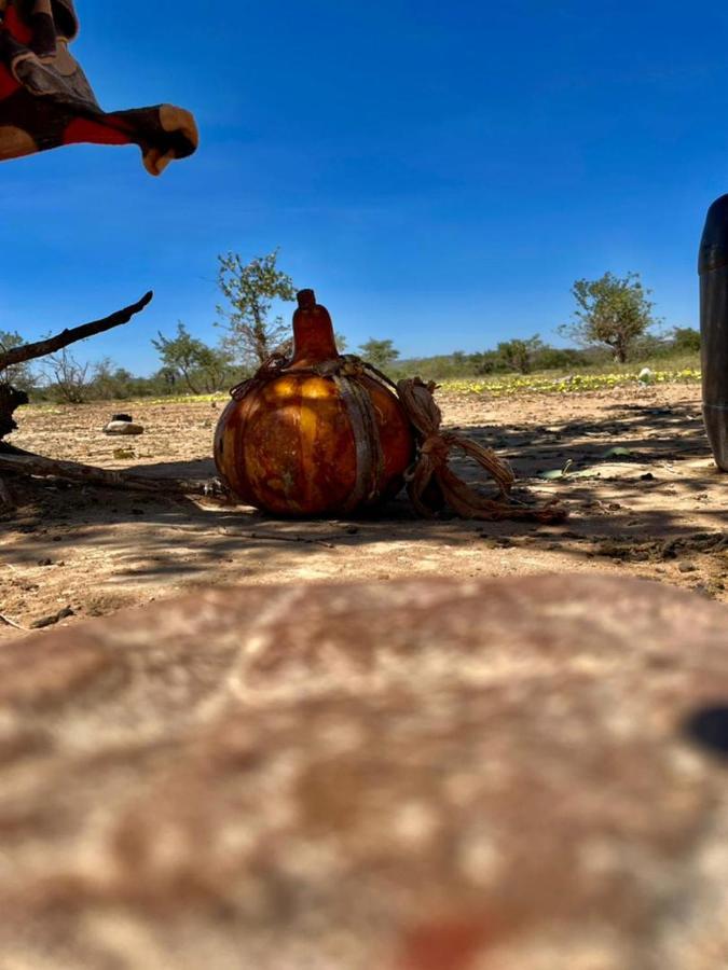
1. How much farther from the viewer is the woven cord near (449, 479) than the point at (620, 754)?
77.1 cm
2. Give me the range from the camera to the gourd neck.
115.9 cm
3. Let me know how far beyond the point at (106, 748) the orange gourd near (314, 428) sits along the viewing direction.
71.0 cm
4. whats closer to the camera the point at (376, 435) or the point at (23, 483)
the point at (376, 435)
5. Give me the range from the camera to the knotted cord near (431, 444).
112.6 cm
